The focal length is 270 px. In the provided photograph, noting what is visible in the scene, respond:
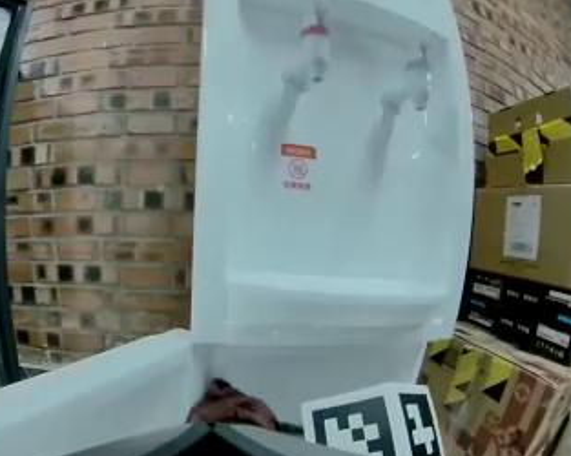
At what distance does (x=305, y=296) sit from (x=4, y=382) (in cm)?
64.9

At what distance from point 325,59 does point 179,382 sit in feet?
0.999

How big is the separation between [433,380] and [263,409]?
0.603 metres

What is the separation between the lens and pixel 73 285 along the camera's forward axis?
1.721 ft

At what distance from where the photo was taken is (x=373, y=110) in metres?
0.300

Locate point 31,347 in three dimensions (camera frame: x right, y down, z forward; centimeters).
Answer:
(-66.2, 29.7, 47.8)

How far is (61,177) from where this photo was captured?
1.713ft

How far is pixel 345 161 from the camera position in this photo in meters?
0.288

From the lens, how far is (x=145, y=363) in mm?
168

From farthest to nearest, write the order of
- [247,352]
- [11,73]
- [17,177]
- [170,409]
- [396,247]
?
[17,177], [11,73], [396,247], [247,352], [170,409]

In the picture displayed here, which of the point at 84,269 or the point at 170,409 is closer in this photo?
the point at 170,409

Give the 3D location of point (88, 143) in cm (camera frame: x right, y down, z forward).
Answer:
(-44.3, -22.4, 54.3)

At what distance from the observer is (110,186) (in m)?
0.556

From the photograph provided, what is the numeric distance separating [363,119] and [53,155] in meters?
0.663

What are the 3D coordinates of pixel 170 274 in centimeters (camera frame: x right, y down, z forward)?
(-26.3, 10.3, 59.1)

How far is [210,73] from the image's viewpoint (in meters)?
0.220

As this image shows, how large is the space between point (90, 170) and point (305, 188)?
54.7 centimetres

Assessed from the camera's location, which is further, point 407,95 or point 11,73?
point 11,73

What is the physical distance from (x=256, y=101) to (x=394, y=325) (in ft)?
0.814

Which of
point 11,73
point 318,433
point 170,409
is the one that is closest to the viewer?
point 318,433

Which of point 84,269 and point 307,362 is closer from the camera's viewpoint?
point 307,362

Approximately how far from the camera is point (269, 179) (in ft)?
0.857

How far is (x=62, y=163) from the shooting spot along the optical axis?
1.720 feet
